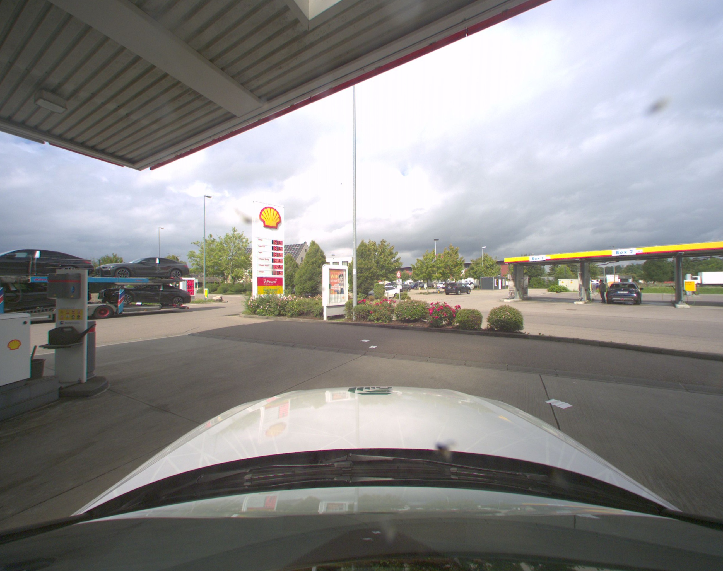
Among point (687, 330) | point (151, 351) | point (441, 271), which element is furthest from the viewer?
point (441, 271)

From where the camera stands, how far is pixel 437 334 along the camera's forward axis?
28.2 ft

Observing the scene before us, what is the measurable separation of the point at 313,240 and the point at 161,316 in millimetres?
20148

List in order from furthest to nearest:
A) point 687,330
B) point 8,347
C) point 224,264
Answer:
point 224,264, point 687,330, point 8,347

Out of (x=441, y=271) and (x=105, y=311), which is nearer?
(x=105, y=311)

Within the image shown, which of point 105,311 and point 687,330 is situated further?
point 105,311

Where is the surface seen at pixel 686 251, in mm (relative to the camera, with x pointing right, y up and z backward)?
(20682, 2093, -17517)

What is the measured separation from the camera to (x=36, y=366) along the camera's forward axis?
3548 millimetres

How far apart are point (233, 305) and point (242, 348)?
20.7 metres

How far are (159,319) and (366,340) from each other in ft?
43.8

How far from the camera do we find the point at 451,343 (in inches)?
278

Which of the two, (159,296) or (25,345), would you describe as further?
(159,296)

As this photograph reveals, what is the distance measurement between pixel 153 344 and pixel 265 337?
3.09 metres

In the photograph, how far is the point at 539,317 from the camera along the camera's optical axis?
1344 cm

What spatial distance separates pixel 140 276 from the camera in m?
16.7

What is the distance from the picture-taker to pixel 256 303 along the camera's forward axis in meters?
15.2

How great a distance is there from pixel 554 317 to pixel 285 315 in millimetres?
13649

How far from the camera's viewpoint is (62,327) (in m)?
4.23

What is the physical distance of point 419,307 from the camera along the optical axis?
1029 cm

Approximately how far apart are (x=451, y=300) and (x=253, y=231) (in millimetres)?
17579

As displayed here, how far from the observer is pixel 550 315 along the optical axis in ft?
45.2

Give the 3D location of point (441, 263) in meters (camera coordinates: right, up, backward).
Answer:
(11.74, 3.17, -42.10)

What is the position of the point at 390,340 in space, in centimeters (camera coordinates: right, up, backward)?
(69, -158, -775)
